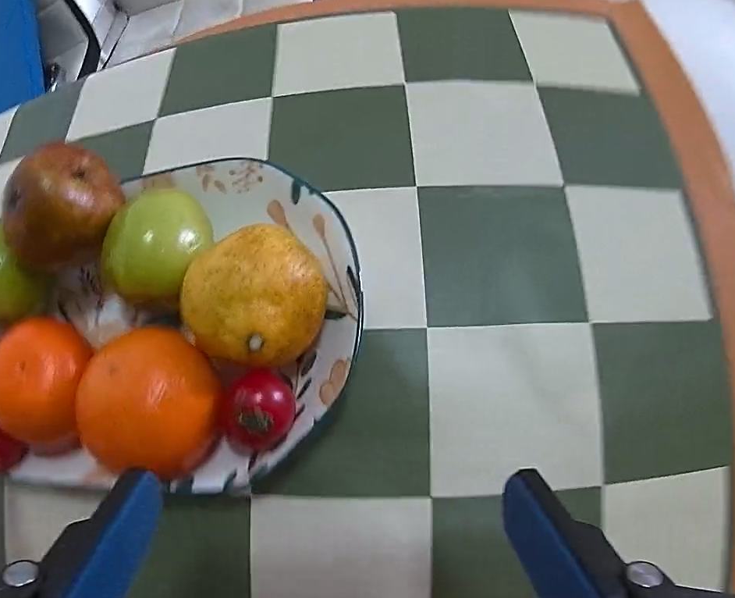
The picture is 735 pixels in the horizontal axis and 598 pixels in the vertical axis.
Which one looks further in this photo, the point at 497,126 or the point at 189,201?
the point at 497,126

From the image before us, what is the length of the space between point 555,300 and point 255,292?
139 mm

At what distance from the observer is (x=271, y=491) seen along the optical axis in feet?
0.65

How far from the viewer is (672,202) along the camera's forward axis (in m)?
0.23

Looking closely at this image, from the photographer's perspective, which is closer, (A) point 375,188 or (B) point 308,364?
(B) point 308,364

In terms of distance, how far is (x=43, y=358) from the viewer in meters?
0.17

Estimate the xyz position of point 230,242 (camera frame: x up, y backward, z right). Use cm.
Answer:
(2.1, -17.1, -5.0)

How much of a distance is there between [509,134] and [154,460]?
0.782ft

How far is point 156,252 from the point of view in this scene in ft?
0.61

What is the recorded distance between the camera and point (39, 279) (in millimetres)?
210

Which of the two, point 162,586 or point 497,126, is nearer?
point 162,586

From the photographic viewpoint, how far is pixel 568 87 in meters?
0.26

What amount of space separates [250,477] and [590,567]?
0.14 meters

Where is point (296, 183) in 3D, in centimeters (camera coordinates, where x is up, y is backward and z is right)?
(5.4, -21.5, -3.2)

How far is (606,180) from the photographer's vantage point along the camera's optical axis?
9.32 inches

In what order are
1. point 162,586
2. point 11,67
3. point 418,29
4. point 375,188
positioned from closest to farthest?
point 162,586, point 375,188, point 418,29, point 11,67

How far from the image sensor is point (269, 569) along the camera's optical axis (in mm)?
187

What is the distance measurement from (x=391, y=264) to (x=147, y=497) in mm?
158

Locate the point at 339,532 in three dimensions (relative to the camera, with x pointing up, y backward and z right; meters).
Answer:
(-0.101, -0.191, -0.011)

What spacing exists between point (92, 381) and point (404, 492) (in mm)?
138

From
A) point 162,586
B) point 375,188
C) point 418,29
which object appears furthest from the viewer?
point 418,29

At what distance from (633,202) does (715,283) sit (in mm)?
64

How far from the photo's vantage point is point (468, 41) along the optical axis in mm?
278
